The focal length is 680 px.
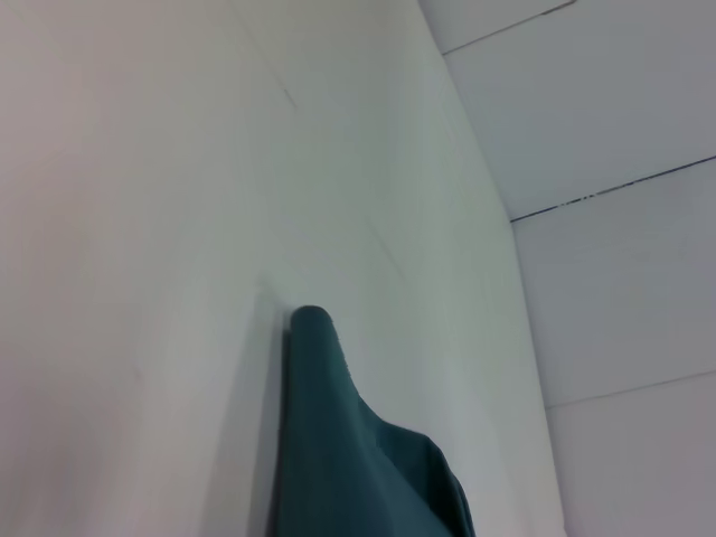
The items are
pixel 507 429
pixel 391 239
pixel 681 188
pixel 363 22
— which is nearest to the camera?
pixel 391 239

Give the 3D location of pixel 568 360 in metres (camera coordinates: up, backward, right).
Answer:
(-0.137, -1.070, 0.340)

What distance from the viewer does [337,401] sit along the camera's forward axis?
0.963 feet

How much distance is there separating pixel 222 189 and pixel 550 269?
0.967 meters

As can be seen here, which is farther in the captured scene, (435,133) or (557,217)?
(557,217)

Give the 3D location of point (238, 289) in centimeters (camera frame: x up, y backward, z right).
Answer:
(-0.7, -28.8, -4.7)

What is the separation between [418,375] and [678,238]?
778 millimetres

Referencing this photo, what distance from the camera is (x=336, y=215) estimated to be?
0.424 metres

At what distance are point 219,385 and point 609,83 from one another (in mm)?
956

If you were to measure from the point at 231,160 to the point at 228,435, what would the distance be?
5.06 inches

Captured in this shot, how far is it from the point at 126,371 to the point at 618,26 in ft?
3.136

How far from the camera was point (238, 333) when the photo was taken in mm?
278

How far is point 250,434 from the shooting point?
0.266m

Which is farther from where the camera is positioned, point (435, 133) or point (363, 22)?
point (435, 133)

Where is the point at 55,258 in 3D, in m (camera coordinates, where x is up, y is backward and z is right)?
(0.004, -0.199, -0.085)

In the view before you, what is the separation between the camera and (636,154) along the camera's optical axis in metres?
1.140

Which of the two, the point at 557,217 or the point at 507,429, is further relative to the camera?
the point at 557,217

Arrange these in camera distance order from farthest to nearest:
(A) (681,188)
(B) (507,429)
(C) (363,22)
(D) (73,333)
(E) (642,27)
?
1. (A) (681,188)
2. (E) (642,27)
3. (B) (507,429)
4. (C) (363,22)
5. (D) (73,333)

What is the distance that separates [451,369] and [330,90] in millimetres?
255

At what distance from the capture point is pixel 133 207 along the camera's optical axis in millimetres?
238

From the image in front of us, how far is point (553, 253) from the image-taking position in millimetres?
1192

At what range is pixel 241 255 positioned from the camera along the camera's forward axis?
0.298 meters

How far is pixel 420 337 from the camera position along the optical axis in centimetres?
52.3
